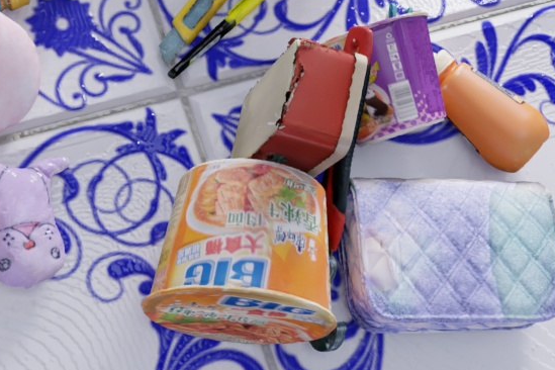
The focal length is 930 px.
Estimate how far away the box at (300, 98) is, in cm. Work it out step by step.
Edges: (317, 42), (288, 166)
Real span ≈ 10.4 cm
Span in the image = √((317 − 288)² + (166 − 42)²) = 127 px
Depth = focal length × real span ÷ span in the image = 930 × 10.4 ÷ 127 = 76.2 cm
